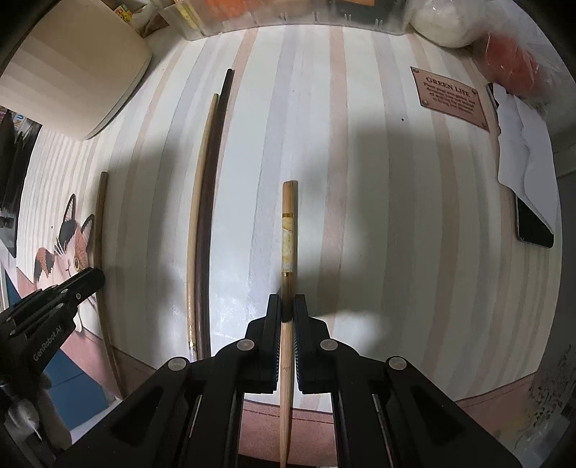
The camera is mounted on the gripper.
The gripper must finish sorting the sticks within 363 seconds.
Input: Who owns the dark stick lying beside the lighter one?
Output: I can't tell from the photo.
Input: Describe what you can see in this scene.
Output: Several thin wooden sticks that look like chopsticks lie on a pale striped surface, and one is between black gripper fingers. A folded pale paper-like item and a small brown label are on the right. Part of a pale rounded object and a clear container show along the top.
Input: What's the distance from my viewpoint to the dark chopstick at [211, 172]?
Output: 14.4 cm
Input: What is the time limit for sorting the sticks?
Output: 363 seconds.
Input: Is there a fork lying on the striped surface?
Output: No, there isn't one.
